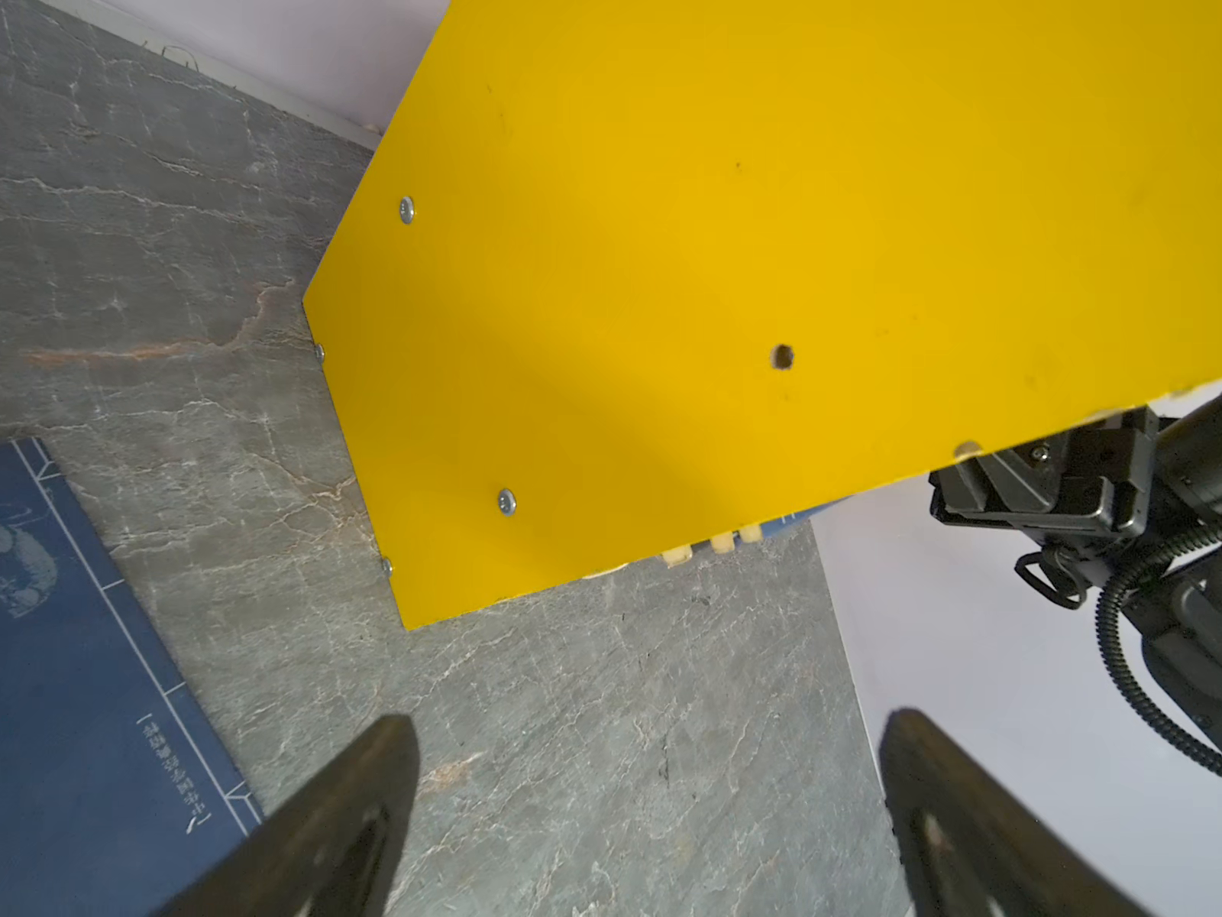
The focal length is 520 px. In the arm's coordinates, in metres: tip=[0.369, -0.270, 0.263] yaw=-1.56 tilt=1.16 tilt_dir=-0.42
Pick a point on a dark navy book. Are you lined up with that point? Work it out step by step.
Dark navy book: at (73, 794)
Going straight down, the gripper lands at: (282, 763)
Error right in the image ≈ -0.069 m
Error up in the image ≈ -0.009 m
Image right, in the arm's axes = (cos(yaw), sin(yaw)) = (cos(-1.56), sin(-1.56)) = (0.011, -1.000)
Image up, in the arm's axes = (-sin(yaw), cos(yaw)) = (1.000, 0.011)
Move = error right × image right + error up × image up = -0.069 × (0.011, -1.000) + (-0.009) × (1.000, 0.011) = (-0.010, 0.069) m
Target = tip + move = (0.369, -0.270) + (-0.010, 0.069) = (0.359, -0.201) m
Distance to move = √((-0.010)² + 0.069²) = 0.070 m
Lined up (within 0.02 m)? 0.070 ≥ 0.02, so no
